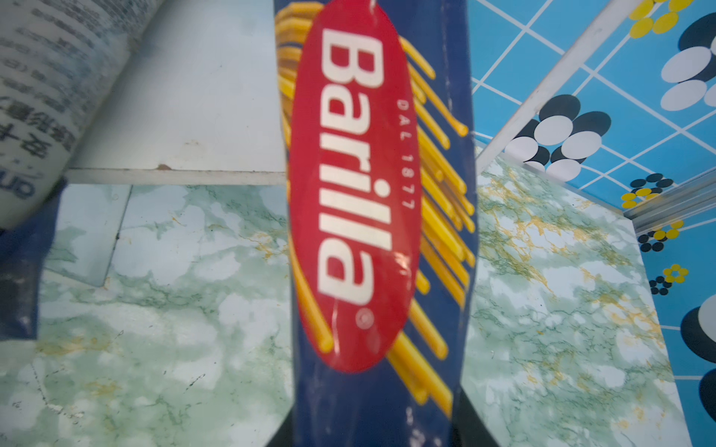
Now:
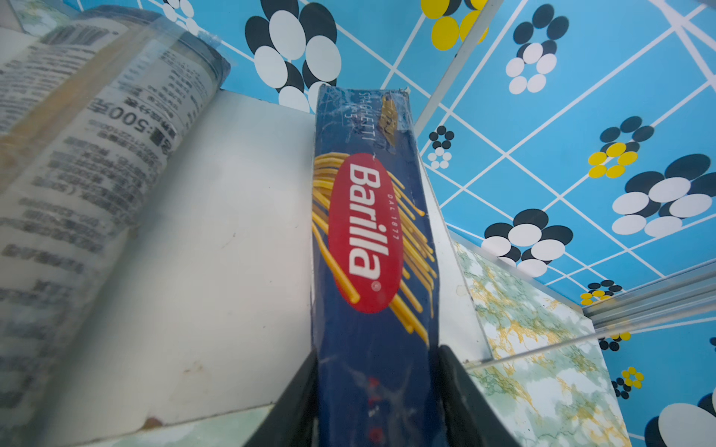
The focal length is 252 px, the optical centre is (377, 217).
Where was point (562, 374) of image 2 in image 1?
[587, 265]
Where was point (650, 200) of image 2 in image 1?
[712, 56]
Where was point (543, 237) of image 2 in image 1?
[575, 130]
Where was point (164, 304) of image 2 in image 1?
[166, 103]
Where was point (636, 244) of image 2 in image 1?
[692, 121]
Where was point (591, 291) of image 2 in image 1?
[634, 190]
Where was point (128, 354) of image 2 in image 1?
[143, 127]
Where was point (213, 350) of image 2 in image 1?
[206, 135]
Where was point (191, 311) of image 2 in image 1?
[187, 110]
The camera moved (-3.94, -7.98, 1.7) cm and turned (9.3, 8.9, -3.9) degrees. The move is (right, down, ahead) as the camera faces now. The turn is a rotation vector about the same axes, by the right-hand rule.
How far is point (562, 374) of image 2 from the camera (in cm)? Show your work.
In image 1: (587, 265)
Lens distortion: small, but non-square pixels can throw off triangulation
Depth by eye ≈ 39.4 cm
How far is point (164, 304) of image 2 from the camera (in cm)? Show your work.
In image 1: (166, 103)
Lens distortion: small
Without the rotation = (166, 103) rotated by (-9.3, -8.9, 3.9) degrees = (116, 120)
Disparity in y = 120 − 304 = -184 px
Pixels from centre = 120 − 217 = -97 px
Depth = (focal length × move down − pixels from centre × move ahead) / disparity = (252 × (-7.98) − (-97) × 1.7) / (-184) = (-2010.96 − (-164.9)) / (-184) = -1846.06 / (-184) = 10.0 cm
